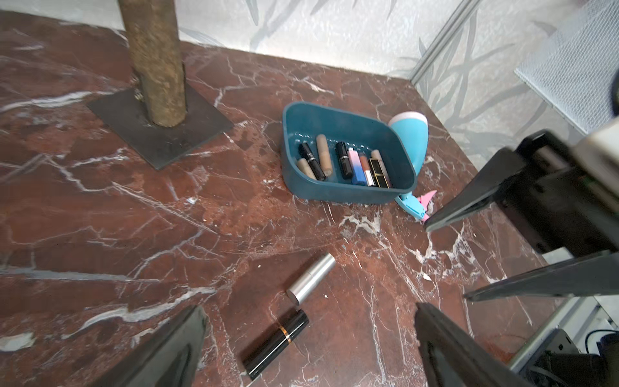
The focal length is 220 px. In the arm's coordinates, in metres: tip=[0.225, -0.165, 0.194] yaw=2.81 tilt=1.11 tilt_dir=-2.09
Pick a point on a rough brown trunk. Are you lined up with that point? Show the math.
Rough brown trunk: at (154, 60)
Going straight down, the gripper lands at: (248, 337)
Gap right in the image: about -0.162 m
Gap up in the image: about 0.251 m
Image right, in the arm's axes = (cos(yaw), sin(yaw)) = (cos(2.81), sin(2.81)) = (-0.946, 0.326)
Image up, in the arm's axes = (-sin(yaw), cos(yaw)) = (-0.326, -0.946)
Move = gap right * image right + gap up * image up = -0.162 * (-0.946, 0.326) + 0.251 * (-0.326, -0.946) = (0.071, -0.290) m
Goal = tip + move = (0.225, -0.165) + (0.071, -0.290) = (0.296, -0.455) m
Distance to move = sqrt(0.071^2 + (-0.290)^2) = 0.299 m
Lined up (within 0.02 m)? 0.299 >= 0.02, so no
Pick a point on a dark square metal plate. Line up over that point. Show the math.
Dark square metal plate: at (201, 134)
Going straight down, the gripper lands at: (248, 337)
Gap right in the image: about -0.114 m
Gap up in the image: about 0.257 m
Image right, in the arm's axes = (cos(yaw), sin(yaw)) = (cos(2.81), sin(2.81)) = (-0.946, 0.326)
Image up, in the arm's axes = (-sin(yaw), cos(yaw)) = (-0.326, -0.946)
Move = gap right * image right + gap up * image up = -0.114 * (-0.946, 0.326) + 0.257 * (-0.326, -0.946) = (0.024, -0.280) m
Goal = tip + move = (0.225, -0.165) + (0.024, -0.280) = (0.249, -0.445) m
Distance to move = sqrt(0.024^2 + (-0.280)^2) = 0.281 m
Already lined up (within 0.02 m)? 0.281 >= 0.02, so no
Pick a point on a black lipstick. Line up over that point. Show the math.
Black lipstick: at (276, 343)
Going straight down, the gripper lands at: (248, 337)
Gap right in the image: about 0.029 m
Gap up in the image: about -0.006 m
Image right, in the arm's axes = (cos(yaw), sin(yaw)) = (cos(2.81), sin(2.81)) = (-0.946, 0.326)
Image up, in the arm's axes = (-sin(yaw), cos(yaw)) = (-0.326, -0.946)
Move = gap right * image right + gap up * image up = 0.029 * (-0.946, 0.326) + (-0.006) * (-0.326, -0.946) = (-0.025, 0.015) m
Goal = tip + move = (0.225, -0.165) + (-0.025, 0.015) = (0.200, -0.150) m
Distance to move = sqrt((-0.025)^2 + 0.015^2) = 0.029 m
Already lined up (within 0.02 m)? 0.029 >= 0.02, so no
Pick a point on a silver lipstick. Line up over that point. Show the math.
Silver lipstick: at (311, 278)
Going straight down, the gripper lands at: (248, 337)
Gap right in the image: about 0.068 m
Gap up in the image: about 0.059 m
Image right, in the arm's axes = (cos(yaw), sin(yaw)) = (cos(2.81), sin(2.81)) = (-0.946, 0.326)
Image up, in the arm's axes = (-sin(yaw), cos(yaw)) = (-0.326, -0.946)
Move = gap right * image right + gap up * image up = 0.068 * (-0.946, 0.326) + 0.059 * (-0.326, -0.946) = (-0.084, -0.034) m
Goal = tip + move = (0.225, -0.165) + (-0.084, -0.034) = (0.141, -0.199) m
Distance to move = sqrt((-0.084)^2 + (-0.034)^2) = 0.091 m
Already lined up (within 0.02 m)? 0.091 >= 0.02, so no
